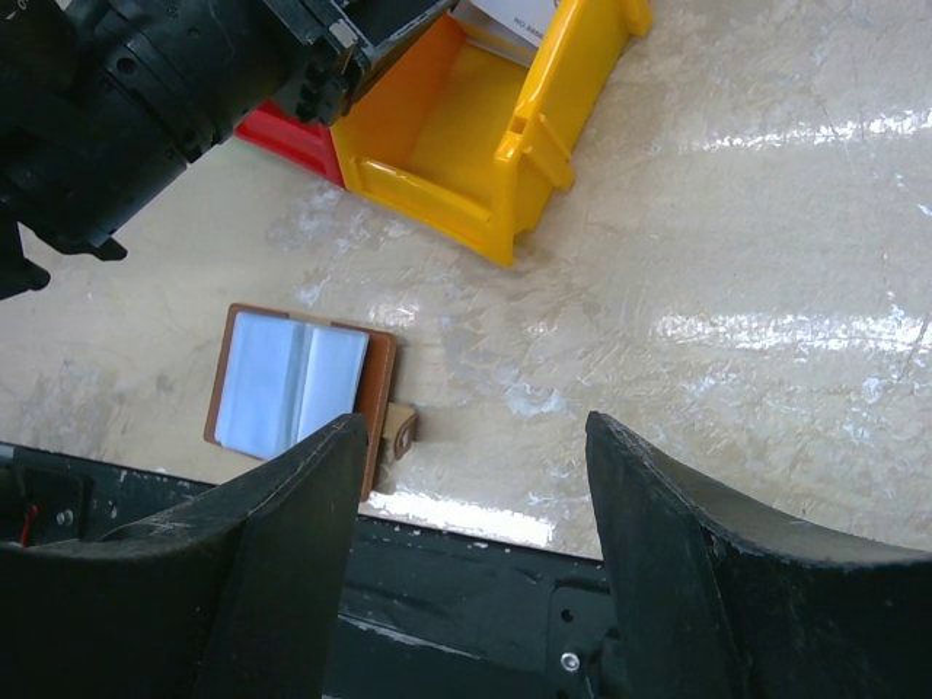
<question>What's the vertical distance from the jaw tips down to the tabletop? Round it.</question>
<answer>16 centimetres</answer>
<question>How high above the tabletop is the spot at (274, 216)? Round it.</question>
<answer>0 centimetres</answer>
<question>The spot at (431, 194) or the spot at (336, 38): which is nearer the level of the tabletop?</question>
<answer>the spot at (431, 194)</answer>
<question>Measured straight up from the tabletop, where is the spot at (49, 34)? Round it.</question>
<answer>21 centimetres</answer>
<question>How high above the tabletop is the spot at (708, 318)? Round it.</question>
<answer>0 centimetres</answer>
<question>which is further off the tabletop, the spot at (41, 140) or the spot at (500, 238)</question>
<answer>the spot at (41, 140)</answer>
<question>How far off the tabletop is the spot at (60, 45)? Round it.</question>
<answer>21 centimetres</answer>
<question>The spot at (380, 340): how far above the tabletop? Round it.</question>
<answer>2 centimetres</answer>
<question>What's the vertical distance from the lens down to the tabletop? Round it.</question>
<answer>30 centimetres</answer>
